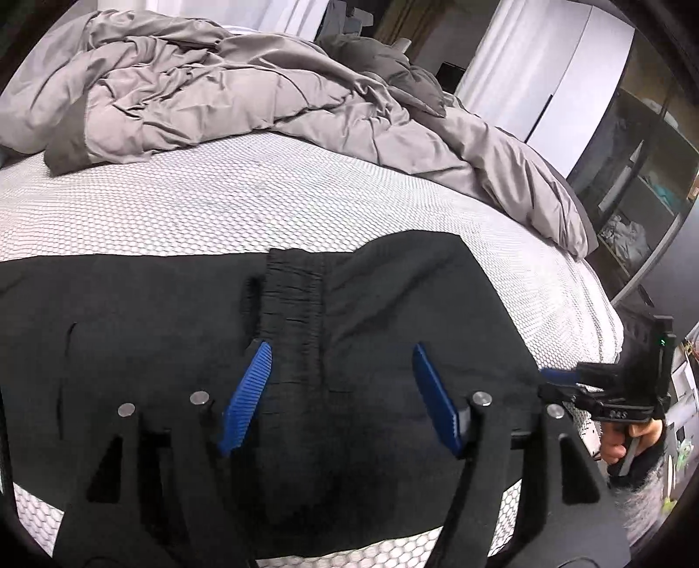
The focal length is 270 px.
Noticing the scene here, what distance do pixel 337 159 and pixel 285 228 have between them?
0.871ft

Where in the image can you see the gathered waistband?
(292, 306)

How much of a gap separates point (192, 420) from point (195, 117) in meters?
0.518

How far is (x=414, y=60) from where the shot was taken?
2.987m

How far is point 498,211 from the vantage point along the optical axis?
0.657m

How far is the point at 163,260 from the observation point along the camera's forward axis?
0.214 metres

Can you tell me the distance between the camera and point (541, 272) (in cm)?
47.8

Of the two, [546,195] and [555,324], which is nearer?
[555,324]

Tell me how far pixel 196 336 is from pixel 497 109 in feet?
7.597

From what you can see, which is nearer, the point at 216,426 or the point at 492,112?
the point at 216,426

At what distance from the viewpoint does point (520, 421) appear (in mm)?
60

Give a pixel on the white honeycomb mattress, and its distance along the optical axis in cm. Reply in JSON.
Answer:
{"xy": [217, 206], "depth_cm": 30.4}

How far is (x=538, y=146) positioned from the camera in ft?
4.781

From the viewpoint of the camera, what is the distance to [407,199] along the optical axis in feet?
1.554

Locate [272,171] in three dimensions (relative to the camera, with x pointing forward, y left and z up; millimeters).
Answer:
(398, 115, 172)

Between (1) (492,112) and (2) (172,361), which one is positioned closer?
(2) (172,361)

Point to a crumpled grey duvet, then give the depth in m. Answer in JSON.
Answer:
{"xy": [245, 87], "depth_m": 0.429}

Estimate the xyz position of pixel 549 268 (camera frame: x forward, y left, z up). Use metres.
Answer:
(0.515, -0.503, 0.026)

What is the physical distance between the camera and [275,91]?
1.515 ft

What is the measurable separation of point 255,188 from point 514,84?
2.216m
